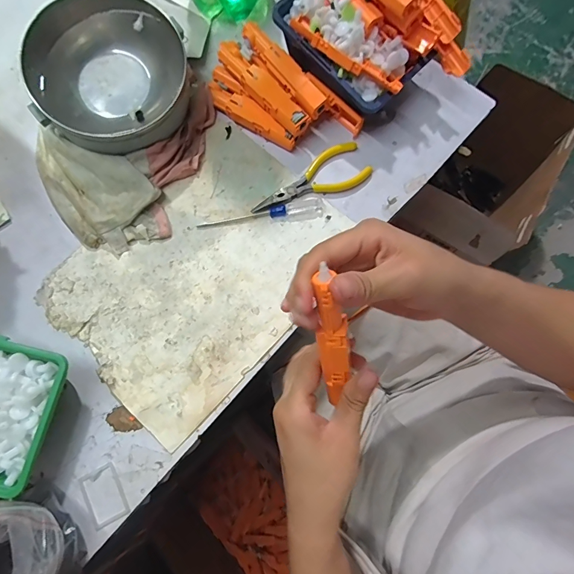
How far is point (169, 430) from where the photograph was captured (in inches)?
12.34

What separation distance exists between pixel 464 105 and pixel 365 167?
5.28 inches

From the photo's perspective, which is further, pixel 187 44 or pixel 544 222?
pixel 544 222

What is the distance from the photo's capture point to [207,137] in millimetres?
392

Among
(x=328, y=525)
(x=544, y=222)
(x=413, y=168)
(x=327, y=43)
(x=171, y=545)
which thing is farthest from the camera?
(x=544, y=222)

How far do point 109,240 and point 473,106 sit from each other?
1.336ft

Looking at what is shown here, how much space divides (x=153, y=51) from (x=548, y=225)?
3.766 feet

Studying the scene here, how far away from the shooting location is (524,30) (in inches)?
46.38

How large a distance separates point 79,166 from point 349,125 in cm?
27.8

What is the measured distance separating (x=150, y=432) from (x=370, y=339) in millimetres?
253

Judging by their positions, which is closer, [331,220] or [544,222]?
[331,220]

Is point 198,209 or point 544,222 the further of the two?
point 544,222

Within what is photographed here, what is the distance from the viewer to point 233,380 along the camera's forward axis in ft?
1.073

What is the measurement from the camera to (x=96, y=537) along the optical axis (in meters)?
0.288

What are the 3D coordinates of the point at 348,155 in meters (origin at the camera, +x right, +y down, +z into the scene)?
(0.064, -0.138, 0.393)

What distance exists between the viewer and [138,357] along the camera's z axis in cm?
33.0

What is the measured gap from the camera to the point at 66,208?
0.359 meters

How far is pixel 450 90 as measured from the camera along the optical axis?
0.411 meters

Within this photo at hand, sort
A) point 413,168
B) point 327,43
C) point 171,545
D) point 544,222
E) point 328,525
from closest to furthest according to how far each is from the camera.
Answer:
point 328,525, point 327,43, point 413,168, point 171,545, point 544,222

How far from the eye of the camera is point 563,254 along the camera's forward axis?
1.067 meters

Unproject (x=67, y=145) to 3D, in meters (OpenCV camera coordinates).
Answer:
(-0.215, -0.137, 0.351)

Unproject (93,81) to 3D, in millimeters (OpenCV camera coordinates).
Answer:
(-190, -201, 358)

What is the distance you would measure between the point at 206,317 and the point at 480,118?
359mm
